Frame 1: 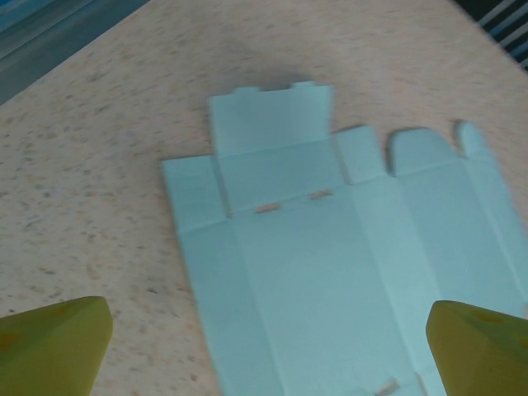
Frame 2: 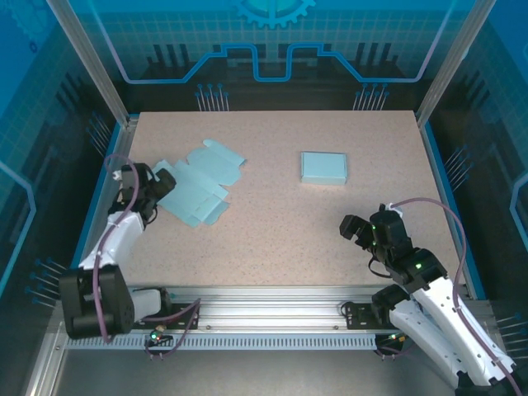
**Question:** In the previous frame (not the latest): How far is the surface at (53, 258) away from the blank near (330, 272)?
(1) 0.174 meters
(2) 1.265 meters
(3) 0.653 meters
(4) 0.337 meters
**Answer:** (1) 0.174 meters

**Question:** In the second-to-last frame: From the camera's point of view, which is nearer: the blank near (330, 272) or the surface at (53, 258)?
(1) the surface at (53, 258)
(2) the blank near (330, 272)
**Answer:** (1) the surface at (53, 258)

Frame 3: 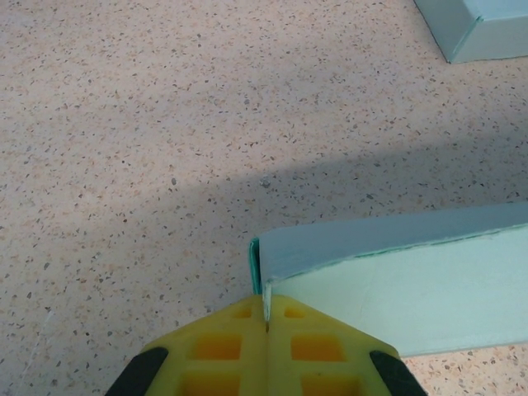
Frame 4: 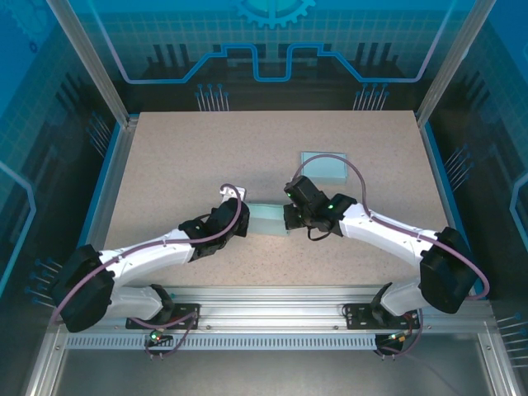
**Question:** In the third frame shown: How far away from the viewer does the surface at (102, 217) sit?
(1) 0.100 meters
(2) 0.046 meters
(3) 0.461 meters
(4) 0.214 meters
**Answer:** (4) 0.214 meters

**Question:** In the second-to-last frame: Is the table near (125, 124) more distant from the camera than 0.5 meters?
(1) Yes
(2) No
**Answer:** (2) No

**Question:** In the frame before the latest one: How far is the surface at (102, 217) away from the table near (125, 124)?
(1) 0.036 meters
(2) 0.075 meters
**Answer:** (2) 0.075 meters

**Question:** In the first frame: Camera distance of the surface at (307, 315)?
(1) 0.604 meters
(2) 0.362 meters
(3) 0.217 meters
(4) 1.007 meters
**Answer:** (3) 0.217 meters

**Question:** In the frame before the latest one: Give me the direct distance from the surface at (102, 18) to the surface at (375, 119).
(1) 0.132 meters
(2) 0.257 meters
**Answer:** (2) 0.257 meters

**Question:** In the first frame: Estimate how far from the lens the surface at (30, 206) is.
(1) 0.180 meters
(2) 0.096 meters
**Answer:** (1) 0.180 meters

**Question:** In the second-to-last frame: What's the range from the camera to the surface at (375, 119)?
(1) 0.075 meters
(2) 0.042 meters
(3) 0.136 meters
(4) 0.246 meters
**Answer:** (4) 0.246 meters

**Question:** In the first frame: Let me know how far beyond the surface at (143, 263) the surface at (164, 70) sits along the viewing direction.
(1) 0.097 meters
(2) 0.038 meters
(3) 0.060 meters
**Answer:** (2) 0.038 meters

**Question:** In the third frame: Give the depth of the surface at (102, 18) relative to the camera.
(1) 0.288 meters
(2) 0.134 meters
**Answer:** (1) 0.288 meters

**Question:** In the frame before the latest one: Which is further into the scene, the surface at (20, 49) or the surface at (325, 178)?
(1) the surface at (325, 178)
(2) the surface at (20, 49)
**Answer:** (2) the surface at (20, 49)

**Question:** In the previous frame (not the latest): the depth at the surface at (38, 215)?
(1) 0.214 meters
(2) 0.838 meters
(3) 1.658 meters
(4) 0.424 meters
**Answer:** (1) 0.214 meters

